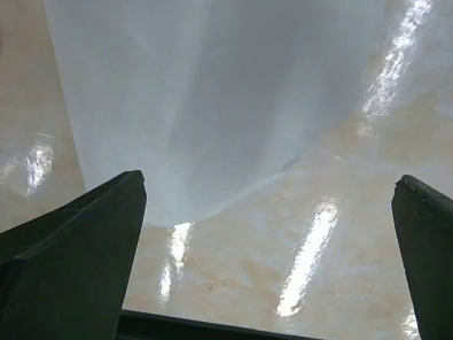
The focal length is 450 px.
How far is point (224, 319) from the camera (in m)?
0.247
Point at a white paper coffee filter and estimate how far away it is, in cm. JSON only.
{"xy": [207, 66], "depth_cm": 16.8}
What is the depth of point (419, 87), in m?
0.174
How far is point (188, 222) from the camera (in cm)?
20.9
